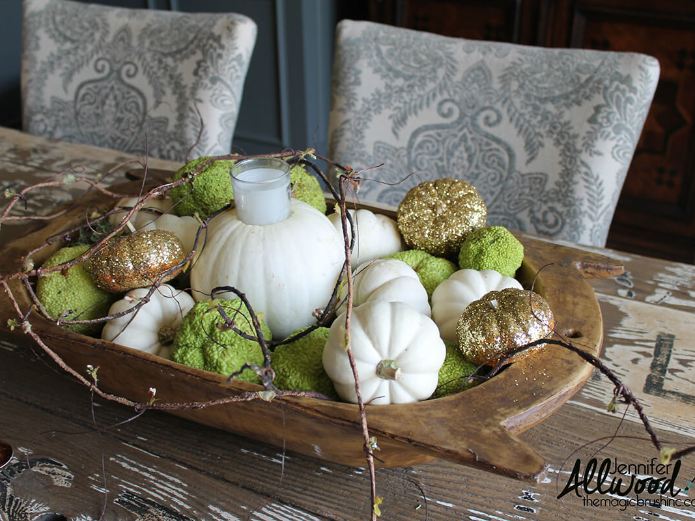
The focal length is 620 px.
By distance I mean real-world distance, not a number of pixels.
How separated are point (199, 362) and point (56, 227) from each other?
0.34 m

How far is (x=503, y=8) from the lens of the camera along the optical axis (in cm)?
195

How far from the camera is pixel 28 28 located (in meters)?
1.34

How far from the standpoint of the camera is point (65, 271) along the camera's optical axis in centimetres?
63

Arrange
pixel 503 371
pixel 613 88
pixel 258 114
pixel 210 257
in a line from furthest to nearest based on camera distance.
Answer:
pixel 258 114
pixel 613 88
pixel 210 257
pixel 503 371

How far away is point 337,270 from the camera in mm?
618

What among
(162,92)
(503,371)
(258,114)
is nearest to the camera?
(503,371)

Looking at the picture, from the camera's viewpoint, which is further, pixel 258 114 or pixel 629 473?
pixel 258 114

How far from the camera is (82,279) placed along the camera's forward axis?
0.63 meters

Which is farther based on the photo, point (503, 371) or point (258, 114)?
point (258, 114)

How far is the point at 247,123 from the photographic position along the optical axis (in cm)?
255

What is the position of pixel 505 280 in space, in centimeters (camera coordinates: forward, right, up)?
(61, 16, -2)

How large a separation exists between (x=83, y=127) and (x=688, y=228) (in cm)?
176

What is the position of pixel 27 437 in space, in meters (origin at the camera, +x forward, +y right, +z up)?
(0.60, -0.31, -0.17)

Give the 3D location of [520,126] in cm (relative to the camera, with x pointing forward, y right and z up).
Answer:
(103, 29, 22)

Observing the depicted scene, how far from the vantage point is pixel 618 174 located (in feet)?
3.27

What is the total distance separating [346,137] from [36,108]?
737mm

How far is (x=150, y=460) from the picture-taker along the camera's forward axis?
22.6 inches

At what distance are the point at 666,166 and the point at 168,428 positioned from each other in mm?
1803

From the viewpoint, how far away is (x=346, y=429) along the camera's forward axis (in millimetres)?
465

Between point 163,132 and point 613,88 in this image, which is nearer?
point 613,88

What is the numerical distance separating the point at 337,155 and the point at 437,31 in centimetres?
118

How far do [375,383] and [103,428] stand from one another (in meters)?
0.30
